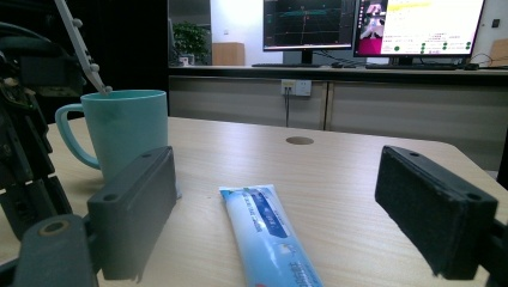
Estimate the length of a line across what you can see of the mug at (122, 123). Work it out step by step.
Actual size ≈ 12.1 cm
Edges: (71, 151), (166, 101)
Apparent size = sqrt((166 - 71)^2 + (151 - 101)^2) = 107 px
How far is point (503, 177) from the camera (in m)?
0.929
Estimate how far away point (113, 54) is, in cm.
117.2
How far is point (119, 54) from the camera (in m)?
1.204
